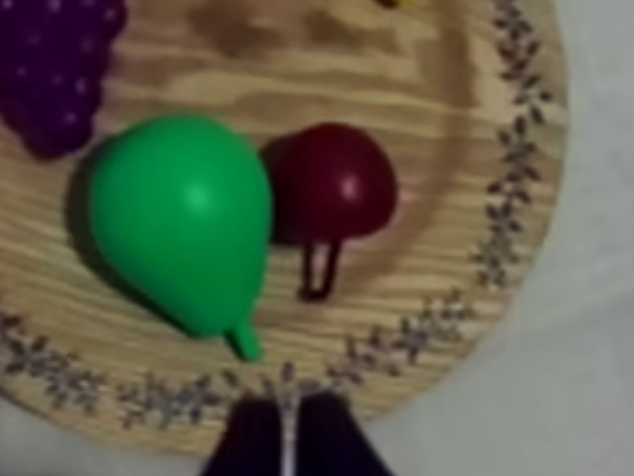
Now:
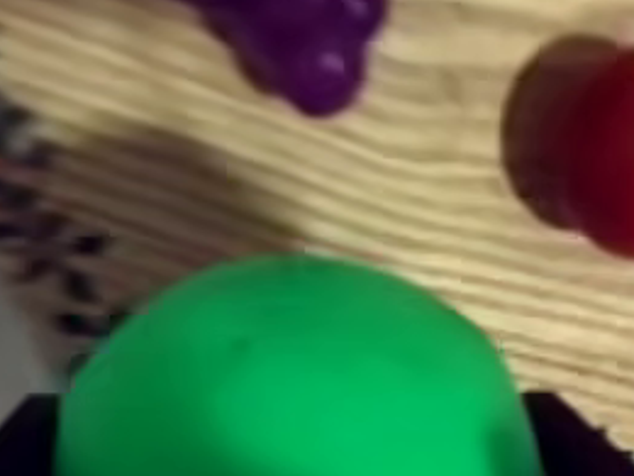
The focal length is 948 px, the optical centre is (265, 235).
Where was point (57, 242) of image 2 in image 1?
out of view
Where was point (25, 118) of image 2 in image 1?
out of view
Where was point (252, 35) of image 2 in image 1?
[28, 107]
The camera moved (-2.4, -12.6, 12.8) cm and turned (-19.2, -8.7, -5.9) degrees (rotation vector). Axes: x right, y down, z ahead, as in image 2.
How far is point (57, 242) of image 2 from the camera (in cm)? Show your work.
Same point in image 1: out of view, so can't triangulate
Estimated depth ≈ 22.2 cm
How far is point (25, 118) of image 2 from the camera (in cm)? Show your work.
Same point in image 1: out of view, so can't triangulate
Estimated depth ≈ 21.5 cm
